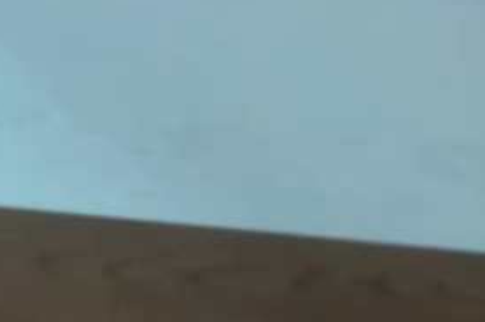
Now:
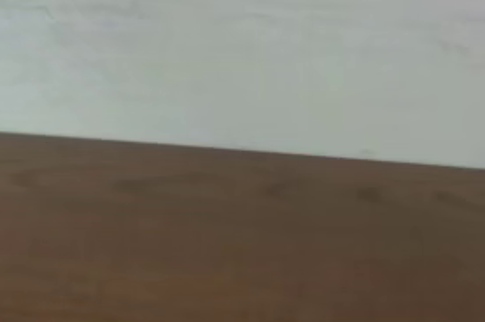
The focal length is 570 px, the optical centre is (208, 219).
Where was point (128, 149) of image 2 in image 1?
[189, 234]
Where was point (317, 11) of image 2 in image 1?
[339, 140]
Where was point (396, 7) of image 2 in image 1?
[403, 139]
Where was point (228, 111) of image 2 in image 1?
[268, 205]
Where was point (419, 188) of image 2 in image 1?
[418, 276]
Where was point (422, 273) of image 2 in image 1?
out of view
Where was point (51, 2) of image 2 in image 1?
[128, 127]
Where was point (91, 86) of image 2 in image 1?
[159, 185]
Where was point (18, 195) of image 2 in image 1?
[110, 287]
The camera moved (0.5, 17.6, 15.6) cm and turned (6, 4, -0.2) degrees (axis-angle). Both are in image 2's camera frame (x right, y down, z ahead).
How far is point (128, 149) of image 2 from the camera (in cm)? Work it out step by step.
Match in image 1: (189, 234)
Lens distortion: small
Corrected for the turn = (189, 234) rotated by (-6, -4, 0.2) degrees = (148, 294)
Shift in y = 294 - 149 = 145 px
Pixels from centre = 294 - 219 = 75 px
Depth = (focal length * move down - pixels from centre * move ahead) / shift = (570 * 17.6 - 75 * 15.6) / 145 = (10032 - 1170) / 145 = 8862 / 145 = 61.1 cm
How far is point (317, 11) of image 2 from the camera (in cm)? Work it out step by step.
Match in image 1: (339, 140)
Lens distortion: small
Corrected for the turn = (339, 140) rotated by (-6, -4, 0.2) degrees = (297, 201)
Shift in y = 201 - 11 = 190 px
Pixels from centre = 201 - 219 = -18 px
Depth = (focal length * move down - pixels from centre * move ahead) / shift = (570 * 17.6 - (-18) * 15.6) / 190 = (10032 - (-280.8)) / 190 = 10312.8 / 190 = 54.3 cm
